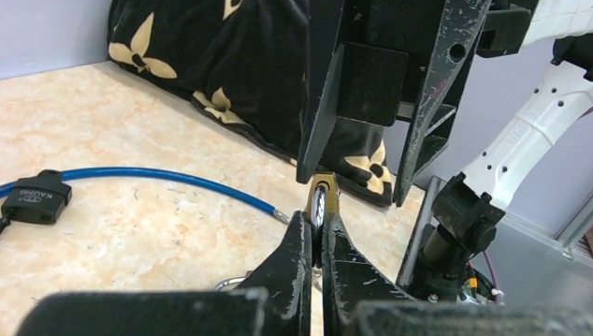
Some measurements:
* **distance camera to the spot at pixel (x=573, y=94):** 45.4 cm
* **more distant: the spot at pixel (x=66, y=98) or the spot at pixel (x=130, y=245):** the spot at pixel (x=66, y=98)
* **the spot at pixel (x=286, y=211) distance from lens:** 62.3 cm
